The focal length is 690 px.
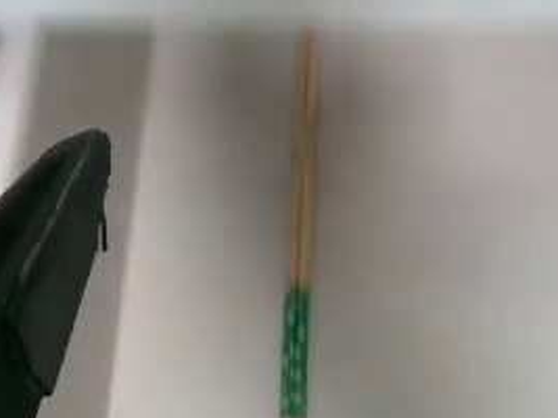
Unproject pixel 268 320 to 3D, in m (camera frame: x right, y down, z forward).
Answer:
(-0.005, 0.064, 0.400)

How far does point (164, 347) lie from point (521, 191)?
0.224 meters

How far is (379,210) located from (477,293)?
0.073 meters

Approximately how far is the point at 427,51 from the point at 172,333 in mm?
224

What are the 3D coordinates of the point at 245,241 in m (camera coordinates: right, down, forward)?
(-0.019, 0.019, 0.408)

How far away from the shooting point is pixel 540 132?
1.260ft

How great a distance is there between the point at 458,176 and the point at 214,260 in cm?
15.1

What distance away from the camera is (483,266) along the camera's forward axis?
385 millimetres

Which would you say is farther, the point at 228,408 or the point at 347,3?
the point at 228,408

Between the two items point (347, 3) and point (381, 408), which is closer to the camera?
point (347, 3)

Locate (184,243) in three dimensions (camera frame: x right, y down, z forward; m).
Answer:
(-0.055, 0.020, 0.410)

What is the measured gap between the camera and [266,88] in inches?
16.40

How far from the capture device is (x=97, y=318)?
0.380 meters

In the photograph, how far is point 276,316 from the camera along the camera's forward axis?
400 millimetres

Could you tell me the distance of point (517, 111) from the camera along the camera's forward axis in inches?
15.26

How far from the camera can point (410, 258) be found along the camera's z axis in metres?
0.392

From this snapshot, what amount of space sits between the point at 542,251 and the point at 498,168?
5.3cm

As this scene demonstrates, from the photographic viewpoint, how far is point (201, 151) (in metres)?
0.413

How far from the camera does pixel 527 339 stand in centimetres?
37.7

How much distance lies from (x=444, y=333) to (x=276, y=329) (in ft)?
0.312
